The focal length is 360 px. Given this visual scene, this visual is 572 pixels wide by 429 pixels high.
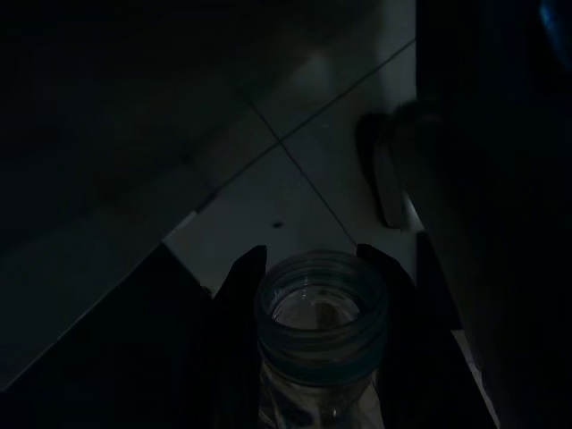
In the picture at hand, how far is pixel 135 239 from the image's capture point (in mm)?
402

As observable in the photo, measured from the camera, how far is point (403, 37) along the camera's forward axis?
0.519 meters

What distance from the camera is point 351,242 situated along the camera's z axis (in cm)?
67.1

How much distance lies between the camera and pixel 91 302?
0.307 meters

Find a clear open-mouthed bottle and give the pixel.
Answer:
[322, 309]

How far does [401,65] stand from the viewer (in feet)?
1.768

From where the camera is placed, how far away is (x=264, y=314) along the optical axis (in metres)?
0.078

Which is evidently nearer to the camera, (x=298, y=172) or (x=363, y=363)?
(x=363, y=363)

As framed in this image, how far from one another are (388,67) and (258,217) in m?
0.331

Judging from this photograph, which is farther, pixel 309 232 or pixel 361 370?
pixel 309 232

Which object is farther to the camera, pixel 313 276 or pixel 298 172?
pixel 298 172

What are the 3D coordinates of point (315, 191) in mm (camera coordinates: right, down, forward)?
(49, -32, 643)

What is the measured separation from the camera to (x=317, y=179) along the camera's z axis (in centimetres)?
63.3

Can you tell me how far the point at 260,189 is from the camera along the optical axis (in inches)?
25.71

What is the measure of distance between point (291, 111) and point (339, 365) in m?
0.552

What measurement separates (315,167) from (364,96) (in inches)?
5.44

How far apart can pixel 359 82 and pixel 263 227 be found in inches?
11.86

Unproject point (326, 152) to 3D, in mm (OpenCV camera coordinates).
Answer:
(66, -96, 613)
